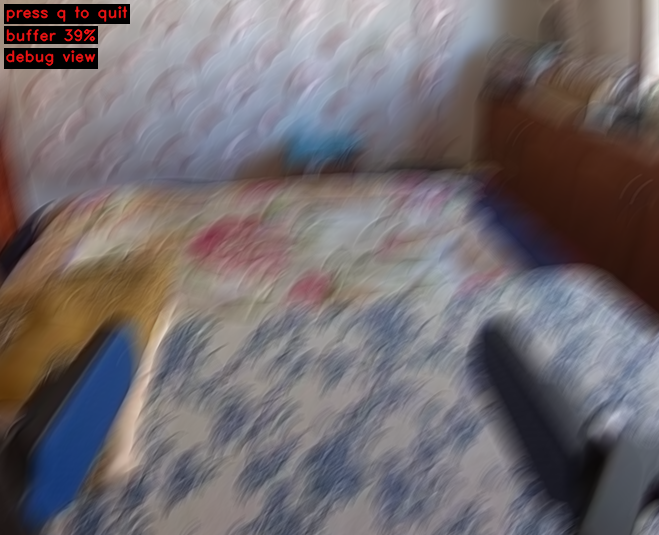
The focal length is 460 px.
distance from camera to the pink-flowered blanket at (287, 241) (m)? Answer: 1.18 meters.
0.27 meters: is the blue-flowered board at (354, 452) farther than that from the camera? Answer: yes
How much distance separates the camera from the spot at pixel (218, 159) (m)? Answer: It's 2.06 meters away.
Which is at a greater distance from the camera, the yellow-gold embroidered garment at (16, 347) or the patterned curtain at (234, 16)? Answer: The patterned curtain is more distant.
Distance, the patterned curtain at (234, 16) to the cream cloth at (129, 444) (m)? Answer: About 1.92 meters.
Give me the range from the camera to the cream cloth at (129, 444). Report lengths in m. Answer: It's 0.32 meters away.
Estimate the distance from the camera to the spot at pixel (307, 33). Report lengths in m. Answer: Estimated at 1.87 meters.
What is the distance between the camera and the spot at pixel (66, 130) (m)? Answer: 1.84 meters.
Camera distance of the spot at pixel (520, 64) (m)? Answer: Depth: 1.86 meters.
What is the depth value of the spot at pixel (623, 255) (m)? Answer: Estimated at 1.44 meters.
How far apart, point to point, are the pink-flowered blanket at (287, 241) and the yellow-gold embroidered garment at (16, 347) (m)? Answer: Close to 0.89 meters.
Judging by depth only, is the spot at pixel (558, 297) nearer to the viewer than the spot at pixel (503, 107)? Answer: yes
